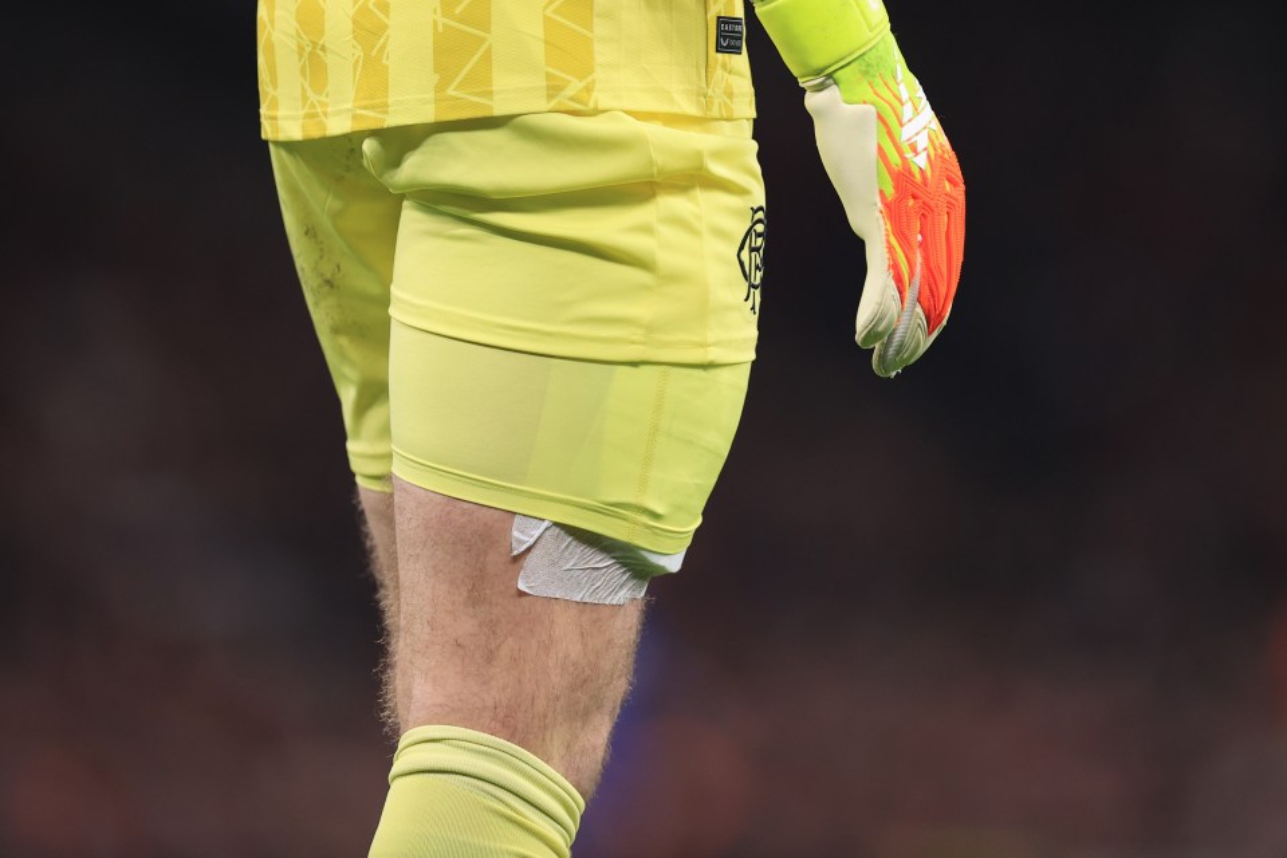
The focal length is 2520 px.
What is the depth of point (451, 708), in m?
1.576
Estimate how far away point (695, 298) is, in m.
1.574
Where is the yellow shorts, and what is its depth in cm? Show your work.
Position in the image: (535, 306)
Edge pixels: (282, 209), (744, 382)
Span in the image = √((744 − 282)² + (382 − 209)²) = 493 px
Real span ≈ 30.8 cm
Depth = focal length × real span / span in the image = 2520 × 30.8 / 493 = 157.4 cm
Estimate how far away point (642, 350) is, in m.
1.562
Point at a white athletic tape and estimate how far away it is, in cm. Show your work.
Position in the image: (583, 563)
Edge pixels: (510, 550), (679, 570)
Span in the image = √((679 − 510)² + (570 − 550)²) = 170 px
Real span ≈ 10.7 cm
Depth = focal length × real span / span in the image = 2520 × 10.7 / 170 = 158.6 cm
